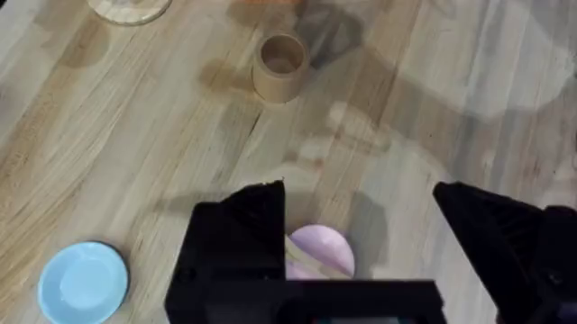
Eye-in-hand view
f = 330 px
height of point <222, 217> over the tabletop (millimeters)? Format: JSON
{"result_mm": 230}
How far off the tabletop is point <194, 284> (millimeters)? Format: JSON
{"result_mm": 248}
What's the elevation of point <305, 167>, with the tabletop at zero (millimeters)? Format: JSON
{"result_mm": 0}
